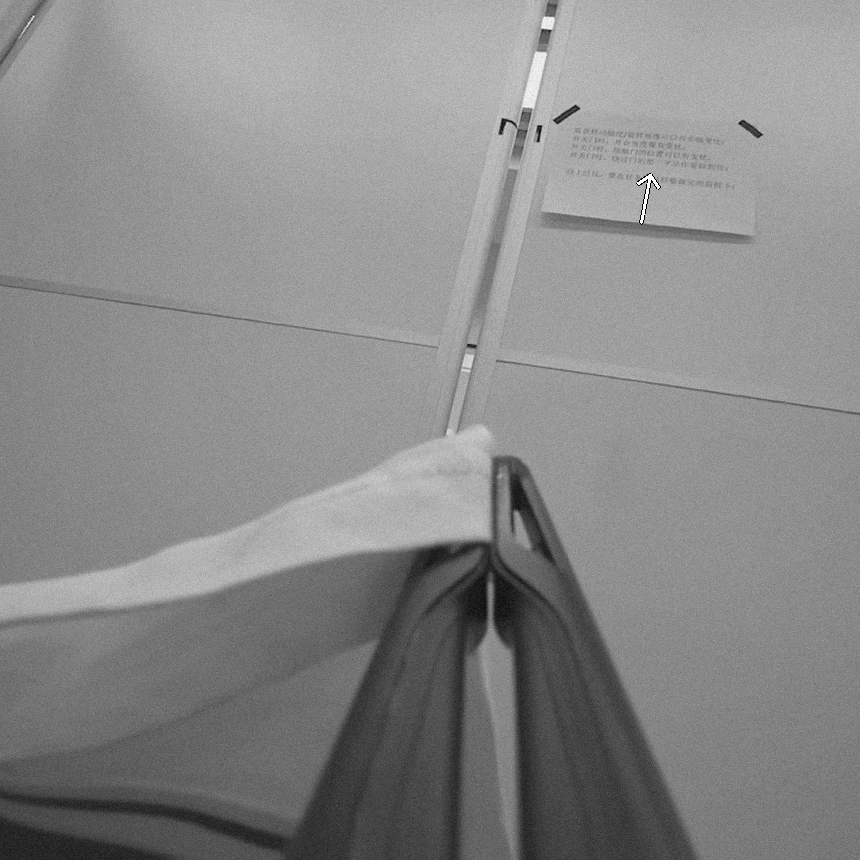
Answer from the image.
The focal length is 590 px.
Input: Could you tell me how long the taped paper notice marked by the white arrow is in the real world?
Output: Roughly 306 millimetres.
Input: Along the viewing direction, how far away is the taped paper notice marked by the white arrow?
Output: Roughly 875 millimetres.
